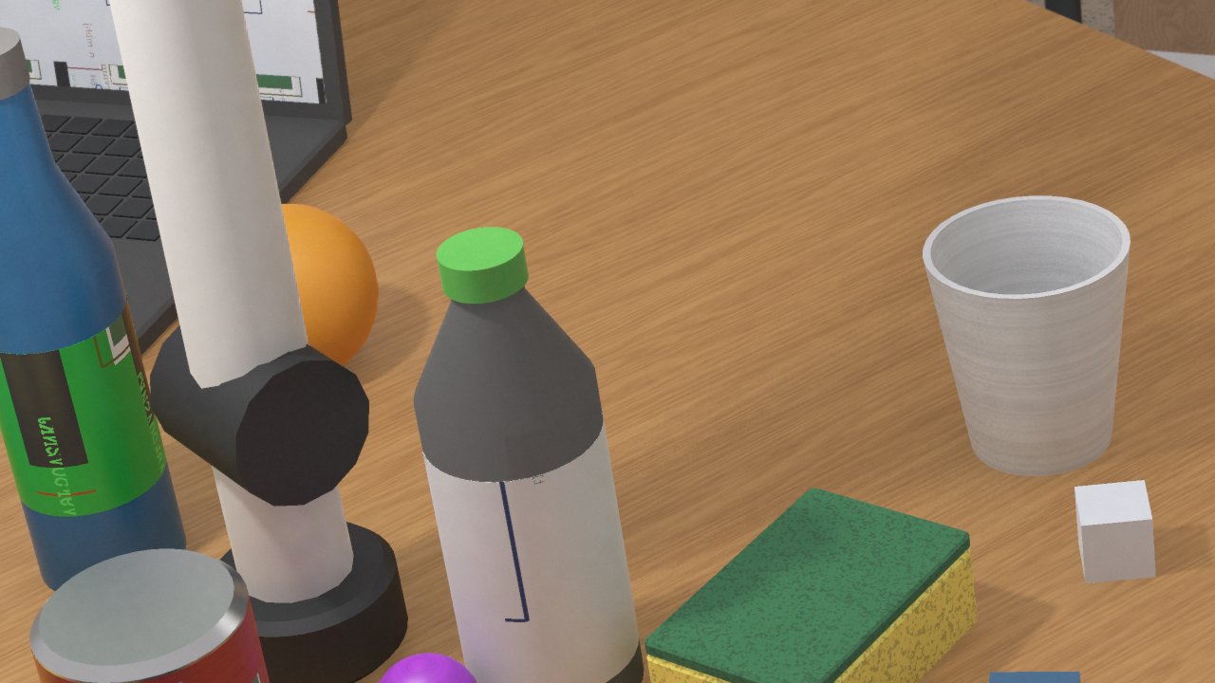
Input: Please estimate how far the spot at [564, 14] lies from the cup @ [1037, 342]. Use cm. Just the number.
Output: 53.9
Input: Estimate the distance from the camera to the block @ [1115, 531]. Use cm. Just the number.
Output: 117.1
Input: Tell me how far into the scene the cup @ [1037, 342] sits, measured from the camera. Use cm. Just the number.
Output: 120.7
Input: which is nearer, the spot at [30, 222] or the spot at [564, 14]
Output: spot at [30, 222]
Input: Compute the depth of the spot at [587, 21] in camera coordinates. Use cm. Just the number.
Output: 167.1
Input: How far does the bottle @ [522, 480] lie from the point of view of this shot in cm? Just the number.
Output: 109.4
